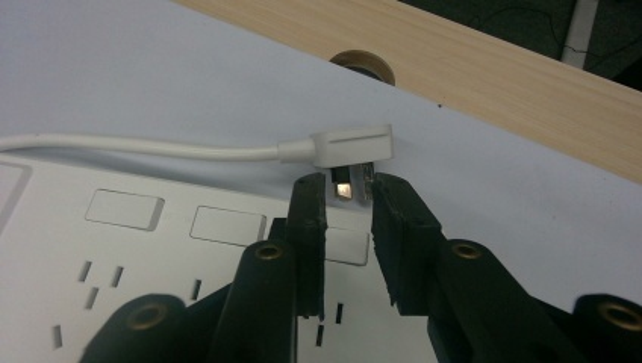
### How far is point (x=347, y=189) from where the picture was taken (m)?
Around 0.155 meters.

### When you look at this picture and think about how far things are from the camera, which would you say is nearer, point (x=112, y=152) or point (x=538, y=135)?
Going with point (x=112, y=152).

### Report the depth value at point (x=479, y=159). In m, please.
Point (x=479, y=159) sits about 0.184 meters away.

### What's the z-distance of point (x=344, y=224) from the camera (m)?
It's about 0.140 meters away.

### How far do you reckon point (x=344, y=224) is from point (x=341, y=89) (m)?
I'd say 0.092 meters.

### how far away is point (x=538, y=135) from point (x=112, y=152)
In m, please.
I'd say 0.260 meters.

